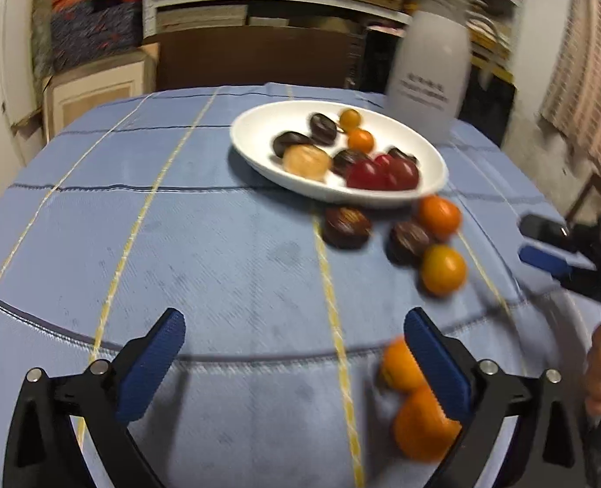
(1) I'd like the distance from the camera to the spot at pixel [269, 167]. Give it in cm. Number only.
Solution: 21.7
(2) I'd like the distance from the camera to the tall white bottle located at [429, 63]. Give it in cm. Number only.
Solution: 32.0
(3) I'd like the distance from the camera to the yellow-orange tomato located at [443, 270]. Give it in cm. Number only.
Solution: 17.0
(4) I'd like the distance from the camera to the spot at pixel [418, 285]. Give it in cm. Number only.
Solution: 19.5
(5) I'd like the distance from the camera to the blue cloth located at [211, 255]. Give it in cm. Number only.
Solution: 19.4
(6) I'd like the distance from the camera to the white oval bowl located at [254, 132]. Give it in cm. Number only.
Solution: 31.0
